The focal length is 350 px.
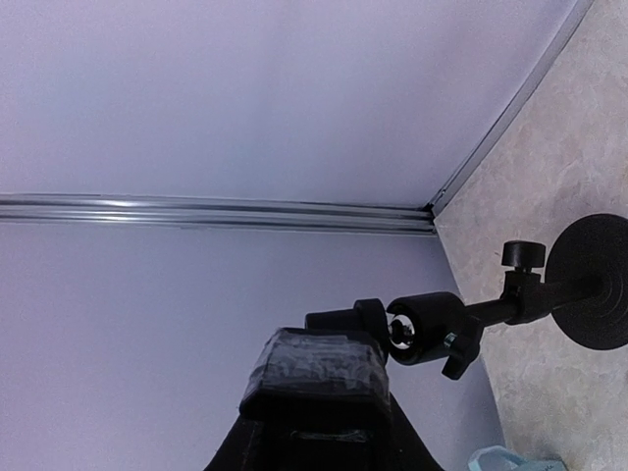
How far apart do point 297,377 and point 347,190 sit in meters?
0.45

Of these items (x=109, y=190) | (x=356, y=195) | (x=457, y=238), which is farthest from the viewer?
(x=356, y=195)

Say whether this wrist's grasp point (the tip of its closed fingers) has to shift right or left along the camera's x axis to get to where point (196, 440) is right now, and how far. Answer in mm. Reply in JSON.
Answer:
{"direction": "left", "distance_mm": 127}

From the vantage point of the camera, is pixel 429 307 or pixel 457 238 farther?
pixel 457 238

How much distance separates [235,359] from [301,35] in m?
0.35

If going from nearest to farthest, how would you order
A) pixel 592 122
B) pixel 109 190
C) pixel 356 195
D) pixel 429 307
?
pixel 429 307, pixel 592 122, pixel 109 190, pixel 356 195

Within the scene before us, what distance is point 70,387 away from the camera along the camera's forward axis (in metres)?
0.30

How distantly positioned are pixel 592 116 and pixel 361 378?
0.37 metres

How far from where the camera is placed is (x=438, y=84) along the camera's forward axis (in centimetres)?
36.1

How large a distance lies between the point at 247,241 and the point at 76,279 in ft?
0.80

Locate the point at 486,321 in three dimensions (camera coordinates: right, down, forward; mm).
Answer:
(76, 38, 138)

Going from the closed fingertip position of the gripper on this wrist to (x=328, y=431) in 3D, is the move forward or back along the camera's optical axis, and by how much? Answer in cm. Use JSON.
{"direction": "back", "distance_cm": 2.9}

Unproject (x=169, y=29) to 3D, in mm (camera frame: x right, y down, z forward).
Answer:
(-136, -192, 264)

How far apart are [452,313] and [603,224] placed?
7.90 inches

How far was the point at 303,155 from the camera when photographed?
432mm

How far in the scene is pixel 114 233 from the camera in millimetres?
426

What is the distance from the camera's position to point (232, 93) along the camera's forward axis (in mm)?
338

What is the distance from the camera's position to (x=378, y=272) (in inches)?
20.06

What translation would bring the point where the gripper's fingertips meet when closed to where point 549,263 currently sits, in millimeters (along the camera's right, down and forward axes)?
(204, -27, 161)

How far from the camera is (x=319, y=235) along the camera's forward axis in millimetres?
521

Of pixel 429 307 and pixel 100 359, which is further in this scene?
pixel 100 359

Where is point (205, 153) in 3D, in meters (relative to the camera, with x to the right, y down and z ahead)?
(-0.134, -0.101, 0.402)

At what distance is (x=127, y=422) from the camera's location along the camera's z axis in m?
0.30

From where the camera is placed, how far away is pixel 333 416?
62mm

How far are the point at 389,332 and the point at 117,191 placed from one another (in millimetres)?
437

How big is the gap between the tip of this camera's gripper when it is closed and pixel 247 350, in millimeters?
317

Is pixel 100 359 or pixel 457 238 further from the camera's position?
pixel 457 238
